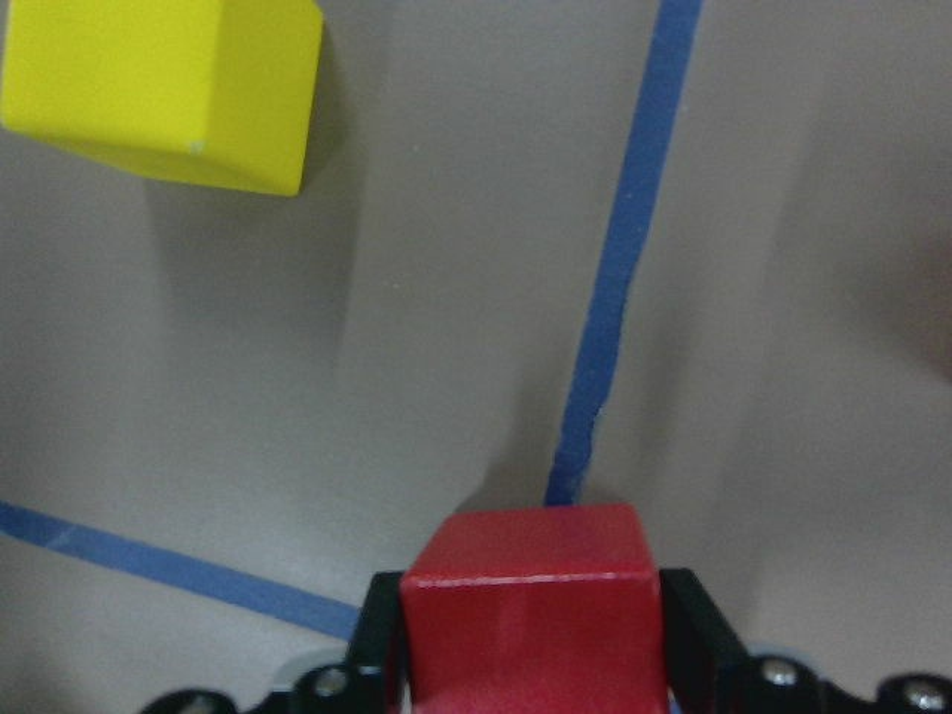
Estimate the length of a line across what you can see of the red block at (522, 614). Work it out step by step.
True size ≈ 4.8 cm
Opposite edges: (406, 620), (660, 608)
Size in the image = √((660 - 406)² + (620 - 608)²) = 254 px
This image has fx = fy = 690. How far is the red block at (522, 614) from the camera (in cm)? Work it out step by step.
Depth = focal length · true size / size in the image = 690 · 4.8 / 254 = 13.0 cm
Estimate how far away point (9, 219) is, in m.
0.20
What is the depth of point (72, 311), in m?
0.20
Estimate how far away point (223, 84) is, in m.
0.14
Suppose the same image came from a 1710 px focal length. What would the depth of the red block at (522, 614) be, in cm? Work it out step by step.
Depth = focal length · true size / size in the image = 1710 · 4.8 / 254 = 32.3 cm
